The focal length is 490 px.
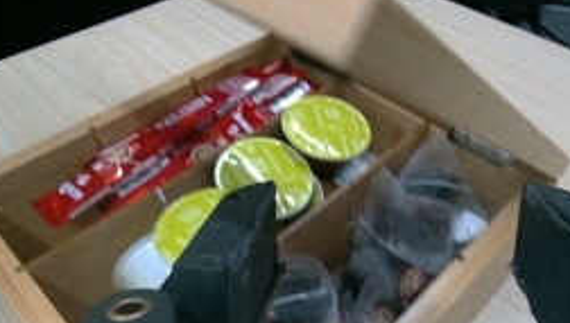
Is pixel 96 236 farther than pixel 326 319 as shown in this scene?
Yes

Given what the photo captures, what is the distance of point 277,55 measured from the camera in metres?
0.360

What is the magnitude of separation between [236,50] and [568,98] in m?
0.298

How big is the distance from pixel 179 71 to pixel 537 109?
1.074ft

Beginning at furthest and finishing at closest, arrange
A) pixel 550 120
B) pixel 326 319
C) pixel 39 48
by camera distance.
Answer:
pixel 39 48
pixel 550 120
pixel 326 319

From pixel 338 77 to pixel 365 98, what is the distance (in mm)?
23

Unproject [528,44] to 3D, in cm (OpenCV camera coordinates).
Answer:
(25.4, -12.4, 48.9)

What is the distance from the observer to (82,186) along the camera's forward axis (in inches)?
10.52

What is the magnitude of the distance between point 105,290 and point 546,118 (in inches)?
14.16

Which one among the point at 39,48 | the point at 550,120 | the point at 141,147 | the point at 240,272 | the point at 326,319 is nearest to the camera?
the point at 240,272

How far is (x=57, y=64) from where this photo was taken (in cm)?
49.9

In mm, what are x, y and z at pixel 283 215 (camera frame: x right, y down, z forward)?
(0, 29, 260)

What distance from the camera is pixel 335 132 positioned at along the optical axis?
0.287m

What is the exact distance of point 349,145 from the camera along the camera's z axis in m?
0.282

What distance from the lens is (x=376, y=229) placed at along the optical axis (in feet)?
0.806

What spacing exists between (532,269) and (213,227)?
0.059m

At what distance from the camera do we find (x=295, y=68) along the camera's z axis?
348 mm

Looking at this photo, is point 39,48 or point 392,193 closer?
point 392,193

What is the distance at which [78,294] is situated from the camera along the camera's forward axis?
25.5 cm

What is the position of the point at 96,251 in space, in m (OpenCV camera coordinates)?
(-0.090, 0.044, 0.252)

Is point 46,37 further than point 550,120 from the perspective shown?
Yes

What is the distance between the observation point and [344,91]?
0.327 meters

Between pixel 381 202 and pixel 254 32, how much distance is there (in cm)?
32.9
